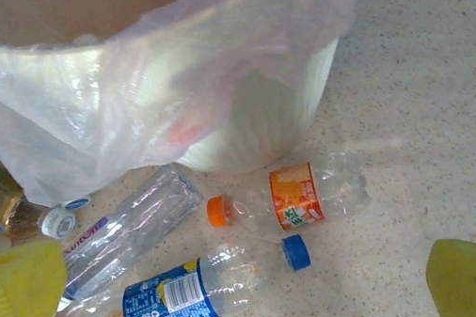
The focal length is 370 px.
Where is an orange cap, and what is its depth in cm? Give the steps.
Position in the image: (215, 208)
Edge pixels: (218, 196), (218, 226)
Apparent span = 226 − 196 = 30 px
Physical span ≈ 3.0 cm
Distance = focal length × physical span / apparent span = 370 × 3.0 / 30 = 37.0 cm
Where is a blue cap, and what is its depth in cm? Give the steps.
Position in the image: (295, 249)
Edge pixels: (290, 236), (302, 268)
Apparent span = √((302 − 290)² + (268 − 236)²) = 34 px
Physical span ≈ 2.9 cm
Distance = focal length × physical span / apparent span = 370 × 2.9 / 34 = 31.6 cm
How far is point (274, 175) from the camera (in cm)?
35.8
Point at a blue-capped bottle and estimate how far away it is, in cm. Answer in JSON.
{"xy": [214, 287], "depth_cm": 32.8}
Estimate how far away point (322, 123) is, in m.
0.414
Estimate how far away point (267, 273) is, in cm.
36.9
